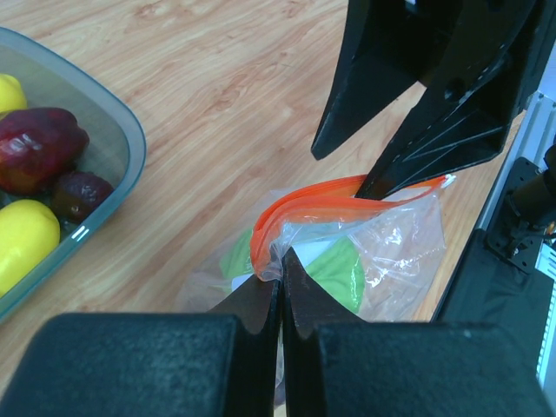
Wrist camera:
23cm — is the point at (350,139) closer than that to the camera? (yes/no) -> No
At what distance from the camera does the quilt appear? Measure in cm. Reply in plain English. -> I can't spot any quilt.
